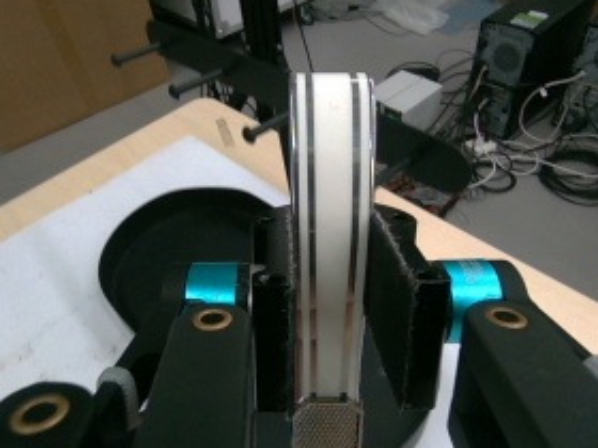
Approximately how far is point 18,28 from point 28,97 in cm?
23.7

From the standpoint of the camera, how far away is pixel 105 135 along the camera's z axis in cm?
169.6

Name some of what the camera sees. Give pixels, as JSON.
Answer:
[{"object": "small metal clasp", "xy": [325, 429]}]

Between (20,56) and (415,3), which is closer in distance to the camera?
(20,56)

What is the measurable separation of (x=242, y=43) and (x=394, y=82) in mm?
850

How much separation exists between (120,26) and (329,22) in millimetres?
1008

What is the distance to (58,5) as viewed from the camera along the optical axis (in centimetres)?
150.9

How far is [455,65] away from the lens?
185.9 cm

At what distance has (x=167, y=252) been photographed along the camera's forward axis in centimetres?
41.6

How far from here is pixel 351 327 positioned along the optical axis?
100 mm

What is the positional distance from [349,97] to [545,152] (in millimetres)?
1537

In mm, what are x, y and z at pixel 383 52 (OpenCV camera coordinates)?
(356, -730, 1988)

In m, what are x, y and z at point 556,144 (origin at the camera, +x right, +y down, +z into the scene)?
(0.777, -0.242, 1.430)

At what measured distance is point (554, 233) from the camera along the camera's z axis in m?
1.24

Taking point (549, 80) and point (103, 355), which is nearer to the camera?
point (103, 355)

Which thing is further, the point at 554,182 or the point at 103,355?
the point at 554,182

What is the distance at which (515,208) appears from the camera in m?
1.31

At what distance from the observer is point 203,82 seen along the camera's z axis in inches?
10.25
